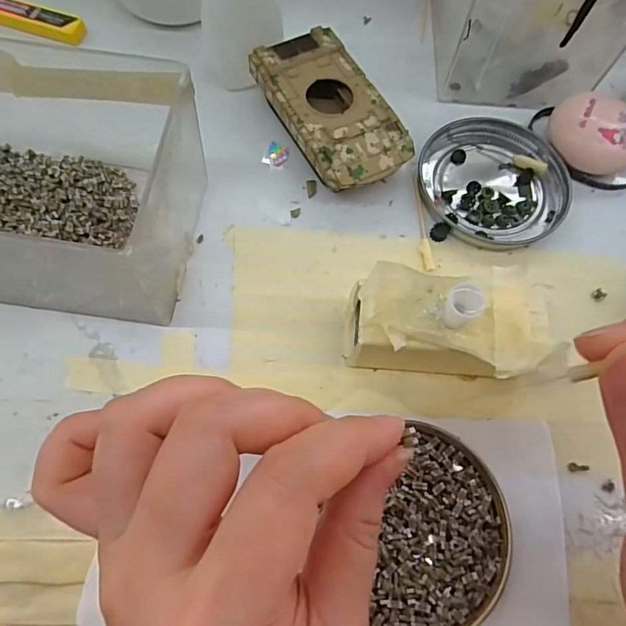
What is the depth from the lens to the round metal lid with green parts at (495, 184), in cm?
26.9
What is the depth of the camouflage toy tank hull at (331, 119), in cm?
26.8
